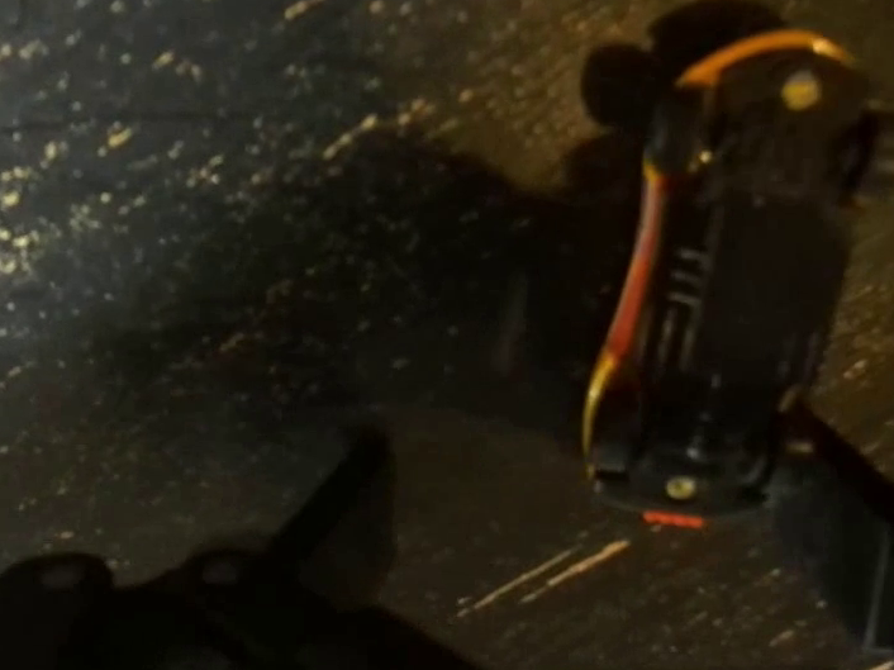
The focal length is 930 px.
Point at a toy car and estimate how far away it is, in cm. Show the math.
Location: (728, 288)
Edge pixels: (679, 513), (797, 29)
Size in the image = √((797 − 679)² + (513 − 29)²) = 498 px
Actual size ≈ 7.2 cm
Distance from the camera = focal length × actual size / size in the image = 930 × 7.2 / 498 = 13.4 cm
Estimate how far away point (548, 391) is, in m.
0.153
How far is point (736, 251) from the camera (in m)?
0.127
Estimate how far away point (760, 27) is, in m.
0.129
